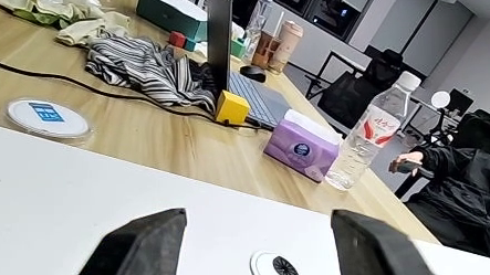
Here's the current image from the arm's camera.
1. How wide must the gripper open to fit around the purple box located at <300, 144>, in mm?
Probably around 120 mm.
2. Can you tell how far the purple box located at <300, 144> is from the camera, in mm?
Roughly 592 mm.
